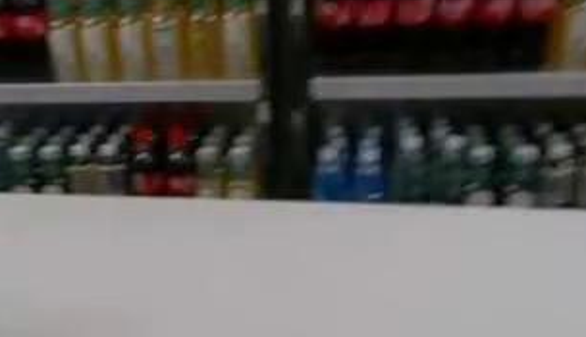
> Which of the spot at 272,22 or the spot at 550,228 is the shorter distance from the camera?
the spot at 550,228
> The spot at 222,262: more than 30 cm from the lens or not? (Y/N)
Y
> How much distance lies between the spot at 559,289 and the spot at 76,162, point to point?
114.6 cm
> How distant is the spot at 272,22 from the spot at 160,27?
25.4 cm
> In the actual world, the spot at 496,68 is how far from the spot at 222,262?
91.5 cm
